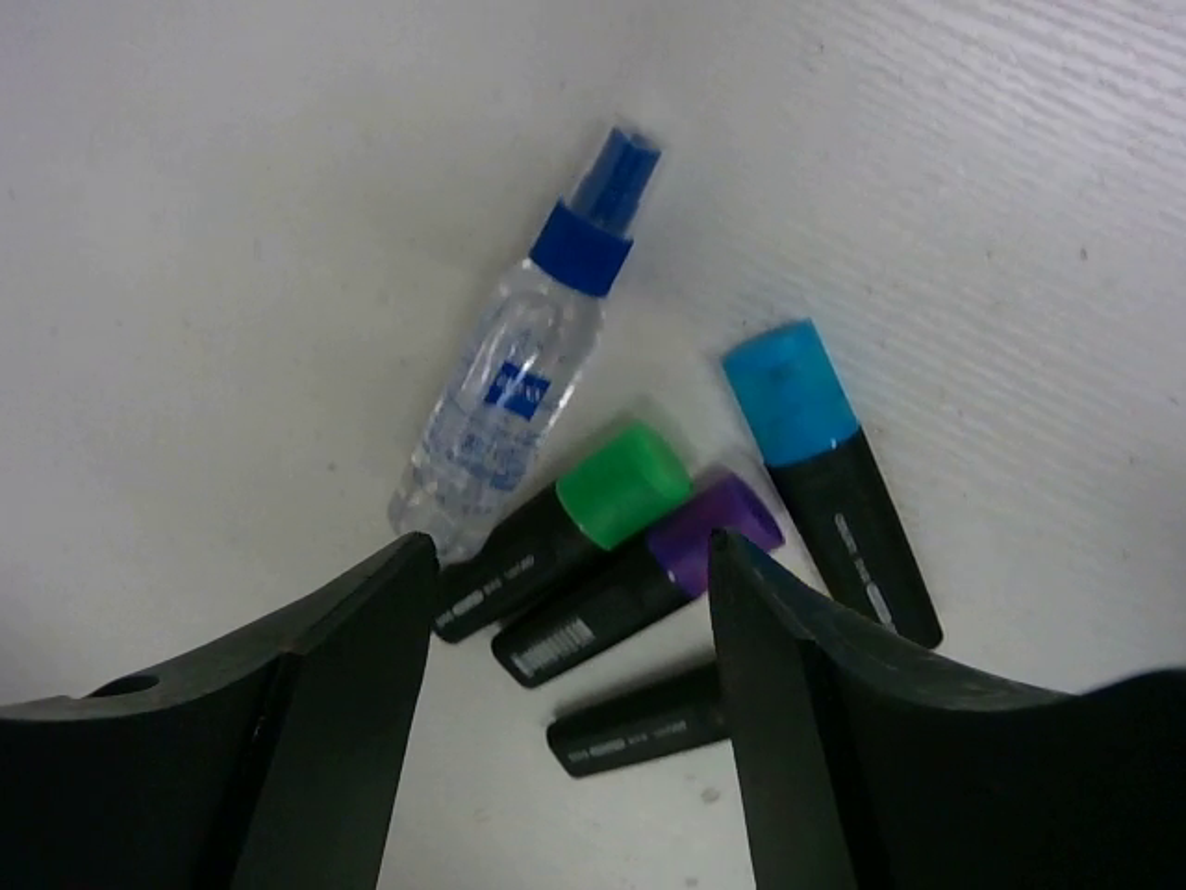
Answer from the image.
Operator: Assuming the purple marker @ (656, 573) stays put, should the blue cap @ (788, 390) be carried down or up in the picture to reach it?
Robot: down
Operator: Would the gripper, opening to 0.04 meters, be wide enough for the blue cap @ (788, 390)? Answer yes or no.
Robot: yes
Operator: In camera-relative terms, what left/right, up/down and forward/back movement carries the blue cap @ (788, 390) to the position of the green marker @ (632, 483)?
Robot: left: 0.039 meters, then down: 0.025 meters, then forward: 0.019 meters
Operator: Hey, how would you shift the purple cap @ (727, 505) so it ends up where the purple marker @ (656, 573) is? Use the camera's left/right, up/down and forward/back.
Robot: left: 0.019 meters, then down: 0.021 meters, then forward: 0.011 meters
